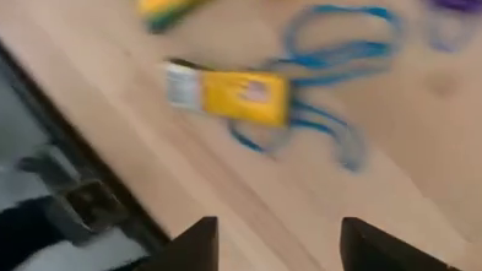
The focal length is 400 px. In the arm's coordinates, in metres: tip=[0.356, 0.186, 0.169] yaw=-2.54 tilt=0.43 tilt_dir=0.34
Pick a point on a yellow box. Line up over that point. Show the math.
Yellow box: pixel (237, 92)
Going straight down, the gripper lands at: (371, 135)
Offset right in the picture ≈ -0.087 m
Offset up in the picture ≈ 0.028 m
Picture right, in the arm's axes = (cos(yaw), sin(yaw)) = (cos(-2.54), sin(-2.54)) = (-0.824, -0.566)
Picture up, in the arm's axes = (-sin(yaw), cos(yaw)) = (0.566, -0.824)
Move = offset right × picture right + offset up × picture up = -0.087 × (-0.824, -0.566) + 0.028 × (0.566, -0.824) = (0.088, 0.026) m
Target = tip + move = (0.356, 0.186) + (0.088, 0.026) = (0.444, 0.212) m
Distance to move = √(0.088² + 0.026²) = 0.092 m
Lined up before the move (within 0.02 m)? 0.092 ≥ 0.02, so no
